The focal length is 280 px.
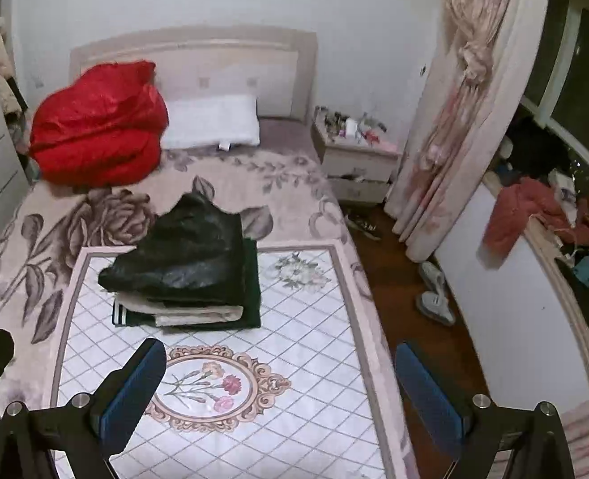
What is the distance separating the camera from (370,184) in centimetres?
176.8

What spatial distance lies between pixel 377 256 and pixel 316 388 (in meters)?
1.16

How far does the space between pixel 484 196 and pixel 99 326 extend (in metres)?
1.74

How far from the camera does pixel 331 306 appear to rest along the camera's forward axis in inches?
30.27

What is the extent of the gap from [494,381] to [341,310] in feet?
3.68

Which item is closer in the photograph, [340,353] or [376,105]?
[340,353]

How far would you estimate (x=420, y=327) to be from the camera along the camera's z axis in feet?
4.39

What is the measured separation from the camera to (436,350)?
1253 millimetres

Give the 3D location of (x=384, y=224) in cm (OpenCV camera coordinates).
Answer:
(62.9, -11.3, 185.0)

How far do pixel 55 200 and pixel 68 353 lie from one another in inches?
29.72

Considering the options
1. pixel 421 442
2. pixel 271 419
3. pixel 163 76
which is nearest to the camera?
pixel 271 419

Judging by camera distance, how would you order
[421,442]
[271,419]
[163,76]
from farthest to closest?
[163,76] → [421,442] → [271,419]

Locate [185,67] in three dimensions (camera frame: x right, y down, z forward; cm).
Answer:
(-59.9, -98.7, 124.0)

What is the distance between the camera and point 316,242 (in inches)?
36.48

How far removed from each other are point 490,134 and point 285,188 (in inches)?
40.94

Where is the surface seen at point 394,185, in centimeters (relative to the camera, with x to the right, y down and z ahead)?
(69.3, -37.8, 178.2)

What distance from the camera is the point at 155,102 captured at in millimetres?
1083

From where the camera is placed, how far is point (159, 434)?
442 millimetres

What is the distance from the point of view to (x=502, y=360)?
101.1 centimetres

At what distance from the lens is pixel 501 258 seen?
43.65 inches

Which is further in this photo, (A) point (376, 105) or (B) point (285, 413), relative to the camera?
(A) point (376, 105)

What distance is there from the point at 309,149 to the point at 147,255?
3.419 feet

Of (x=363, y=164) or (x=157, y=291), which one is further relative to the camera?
(x=363, y=164)
